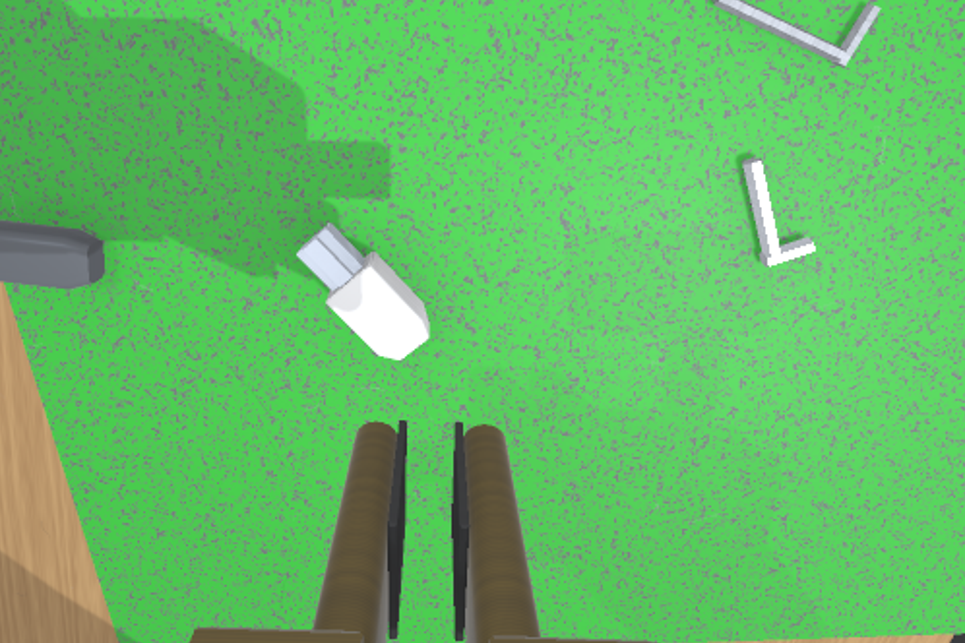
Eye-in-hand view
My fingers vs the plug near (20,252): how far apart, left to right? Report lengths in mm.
left 115 millimeters
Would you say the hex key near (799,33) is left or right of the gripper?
right
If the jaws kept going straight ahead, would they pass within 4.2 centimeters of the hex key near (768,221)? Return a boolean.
false
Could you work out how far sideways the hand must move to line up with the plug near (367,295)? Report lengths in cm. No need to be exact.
left 2 centimeters
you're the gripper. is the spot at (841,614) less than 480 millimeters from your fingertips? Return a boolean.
true
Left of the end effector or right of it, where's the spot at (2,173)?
left
